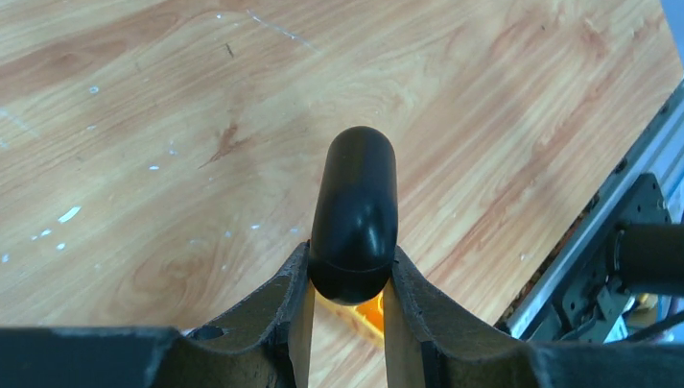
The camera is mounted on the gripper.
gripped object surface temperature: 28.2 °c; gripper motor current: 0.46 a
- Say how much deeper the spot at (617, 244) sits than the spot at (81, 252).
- Around 17.6 centimeters, I think.
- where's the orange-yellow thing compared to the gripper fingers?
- it's under the gripper fingers, partly hidden behind them.
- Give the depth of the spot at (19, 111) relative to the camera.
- 16.8 centimeters from the camera.
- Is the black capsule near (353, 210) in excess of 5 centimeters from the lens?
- Yes
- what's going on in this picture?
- a gripper is holding a smooth, shiny black rounded object over a light wooden surface, with something orange-yellow partly hidden below it and metal hardware off to the right.
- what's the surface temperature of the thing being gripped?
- 28.2 °c
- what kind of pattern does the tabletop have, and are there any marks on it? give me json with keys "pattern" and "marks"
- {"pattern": "wood grain", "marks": "small pale specks and scuffs"}
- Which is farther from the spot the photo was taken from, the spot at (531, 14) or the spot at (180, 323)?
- I think the spot at (531, 14).
